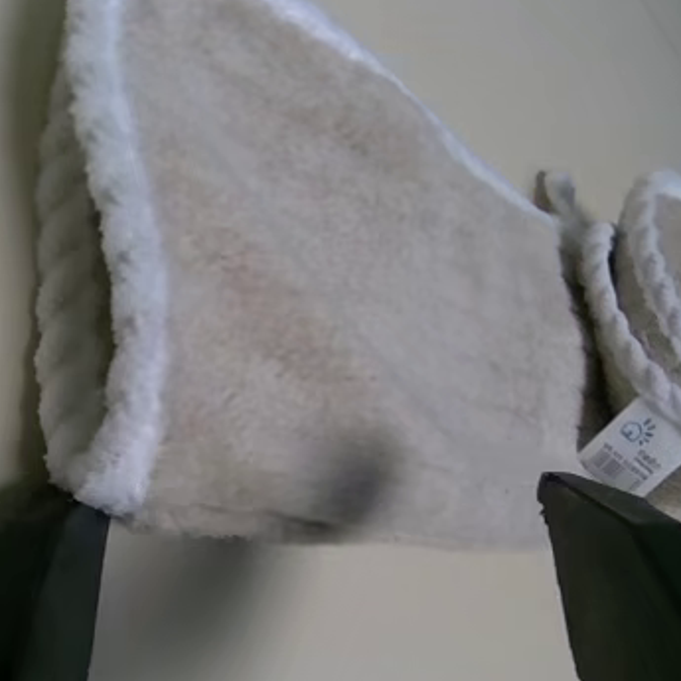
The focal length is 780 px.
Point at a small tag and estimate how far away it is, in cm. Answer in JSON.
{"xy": [642, 449], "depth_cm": 27.1}
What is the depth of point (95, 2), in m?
0.131
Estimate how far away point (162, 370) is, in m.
0.119
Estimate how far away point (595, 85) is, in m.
0.419
